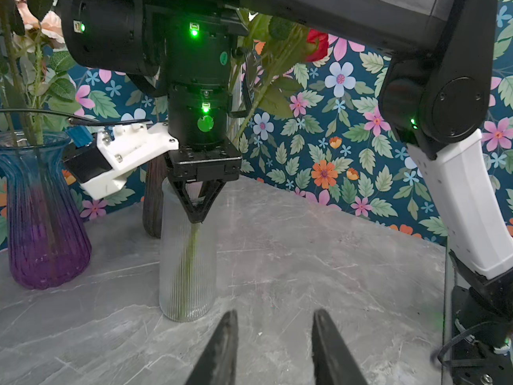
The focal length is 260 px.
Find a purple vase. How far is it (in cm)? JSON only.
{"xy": [49, 243], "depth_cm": 40.8}
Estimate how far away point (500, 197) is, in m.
0.615
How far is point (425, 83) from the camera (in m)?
0.234
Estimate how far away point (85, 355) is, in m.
0.336
